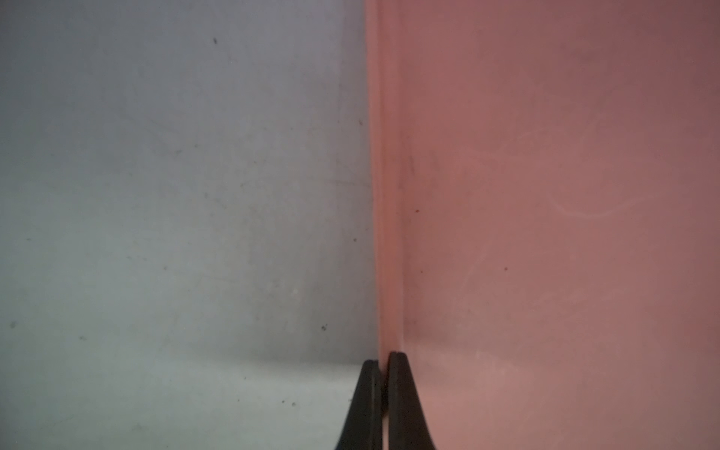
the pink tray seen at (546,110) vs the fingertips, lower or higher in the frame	higher
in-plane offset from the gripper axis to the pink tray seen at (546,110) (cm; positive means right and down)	[5.7, -8.2]
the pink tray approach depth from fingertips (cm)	2.4
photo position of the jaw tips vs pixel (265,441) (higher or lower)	higher
